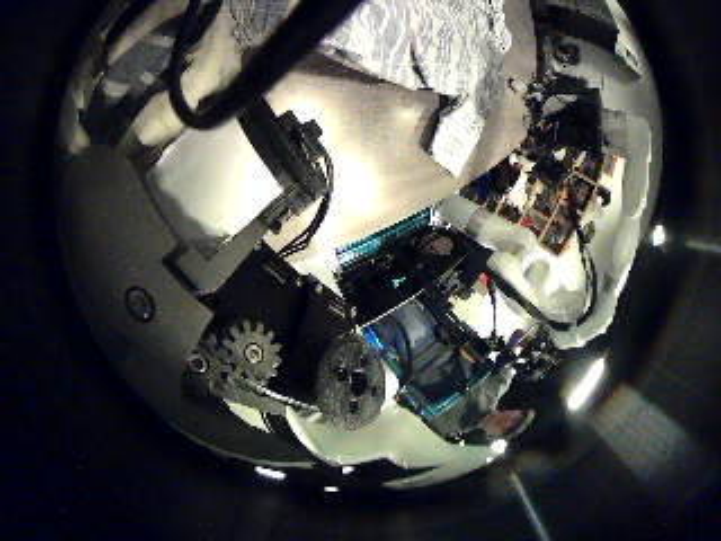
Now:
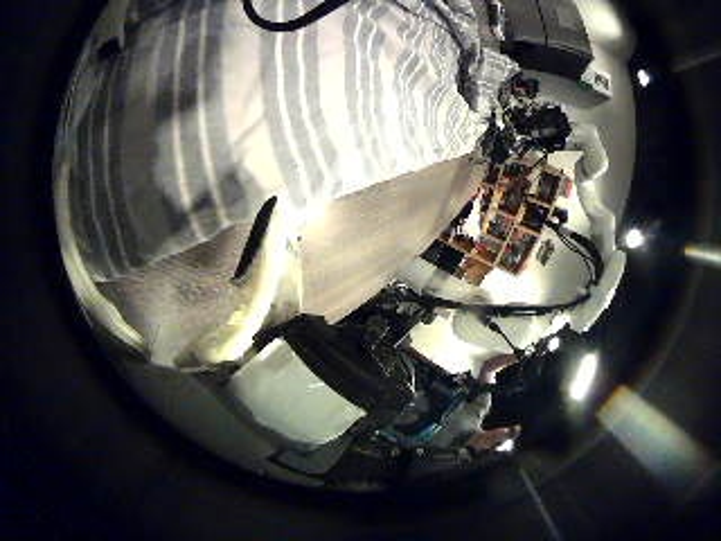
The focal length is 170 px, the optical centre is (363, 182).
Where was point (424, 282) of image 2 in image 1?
[467, 216]
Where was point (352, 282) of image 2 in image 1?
[402, 179]
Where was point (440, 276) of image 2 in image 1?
[481, 212]
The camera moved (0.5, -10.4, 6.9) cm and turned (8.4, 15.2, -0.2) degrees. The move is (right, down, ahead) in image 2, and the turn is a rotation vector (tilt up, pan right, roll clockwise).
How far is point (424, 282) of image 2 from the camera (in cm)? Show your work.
In image 1: (467, 216)
Lens distortion: too large to triangulate
Depth by eye ≈ 40.3 cm
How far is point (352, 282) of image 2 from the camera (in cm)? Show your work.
In image 1: (402, 179)
Lens distortion: too large to triangulate
Depth by eye ≈ 21.8 cm
